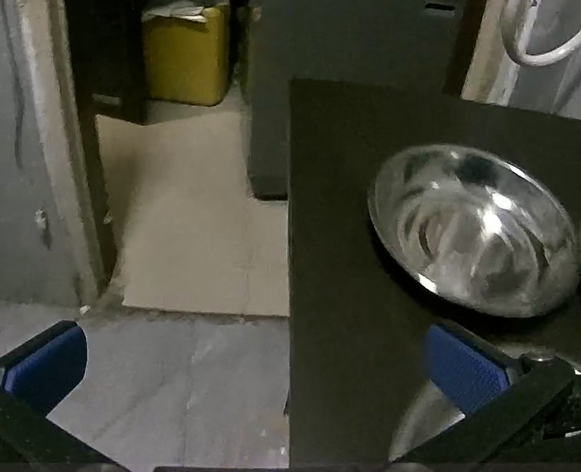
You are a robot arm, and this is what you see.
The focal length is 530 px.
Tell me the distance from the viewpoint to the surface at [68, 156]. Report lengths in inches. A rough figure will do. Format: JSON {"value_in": 35}
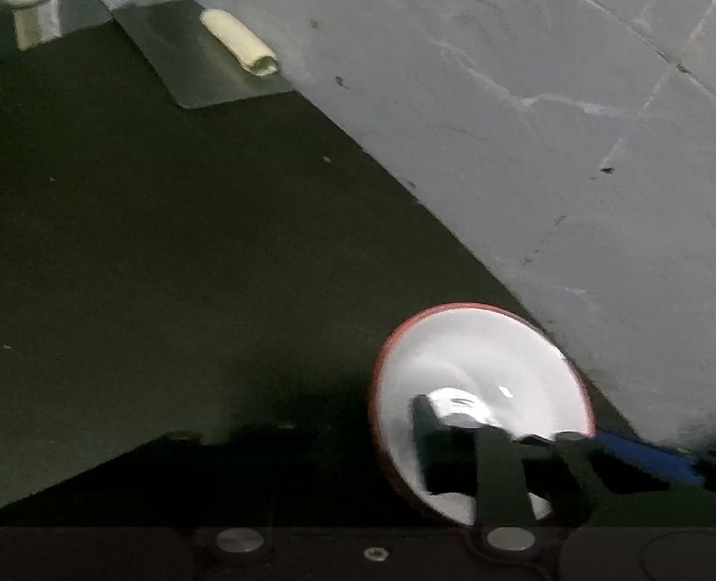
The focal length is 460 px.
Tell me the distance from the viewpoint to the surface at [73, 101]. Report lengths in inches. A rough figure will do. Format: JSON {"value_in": 10}
